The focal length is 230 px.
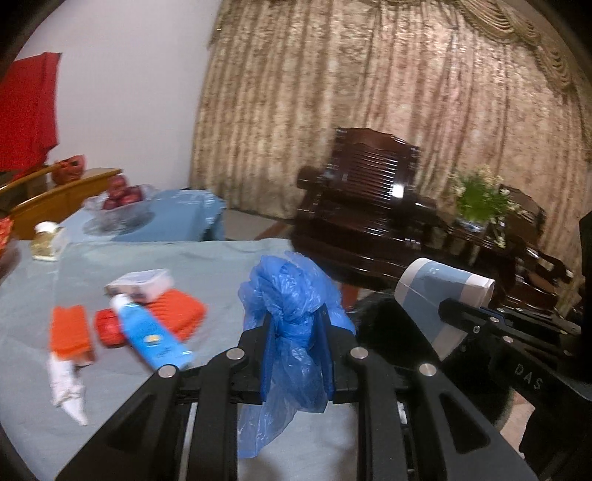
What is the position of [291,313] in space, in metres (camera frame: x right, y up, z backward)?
(-0.002, -0.029, -0.106)

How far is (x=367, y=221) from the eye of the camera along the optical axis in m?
1.392

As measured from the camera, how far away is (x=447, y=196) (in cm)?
155.3

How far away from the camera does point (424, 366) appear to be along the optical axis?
0.065 m

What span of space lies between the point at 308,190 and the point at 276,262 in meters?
1.250

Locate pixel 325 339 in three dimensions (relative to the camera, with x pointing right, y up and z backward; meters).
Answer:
(0.012, -0.036, -0.088)

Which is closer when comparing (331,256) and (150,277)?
(150,277)

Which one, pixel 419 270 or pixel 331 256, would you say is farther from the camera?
pixel 331 256

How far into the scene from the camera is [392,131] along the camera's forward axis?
5.191ft

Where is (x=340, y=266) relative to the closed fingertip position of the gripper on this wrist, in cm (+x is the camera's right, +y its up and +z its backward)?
(26.0, -5.1, -119.1)

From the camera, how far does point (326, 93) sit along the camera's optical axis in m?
1.617

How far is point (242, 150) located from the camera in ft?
6.694

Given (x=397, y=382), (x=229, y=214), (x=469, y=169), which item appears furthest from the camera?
(x=229, y=214)

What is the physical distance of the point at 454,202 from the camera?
156.0cm

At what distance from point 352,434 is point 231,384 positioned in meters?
0.206

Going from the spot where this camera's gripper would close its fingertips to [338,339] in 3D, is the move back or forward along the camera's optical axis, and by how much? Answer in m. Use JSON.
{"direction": "back", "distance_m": 0.044}

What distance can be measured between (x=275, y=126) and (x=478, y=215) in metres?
1.860

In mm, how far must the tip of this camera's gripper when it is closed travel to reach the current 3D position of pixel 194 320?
214

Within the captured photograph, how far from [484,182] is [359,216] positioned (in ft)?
2.918

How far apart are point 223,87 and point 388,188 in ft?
6.304

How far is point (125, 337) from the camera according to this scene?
223mm

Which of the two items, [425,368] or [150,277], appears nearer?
[425,368]

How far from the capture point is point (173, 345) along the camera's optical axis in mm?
218

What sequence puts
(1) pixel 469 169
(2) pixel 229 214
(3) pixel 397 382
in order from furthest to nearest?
1. (2) pixel 229 214
2. (1) pixel 469 169
3. (3) pixel 397 382

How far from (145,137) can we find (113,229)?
1612 millimetres

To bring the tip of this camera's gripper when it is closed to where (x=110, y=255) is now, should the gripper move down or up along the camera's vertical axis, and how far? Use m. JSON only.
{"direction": "up", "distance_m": 0.026}

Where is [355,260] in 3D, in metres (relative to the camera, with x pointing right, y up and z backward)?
(0.337, -0.049, -1.280)
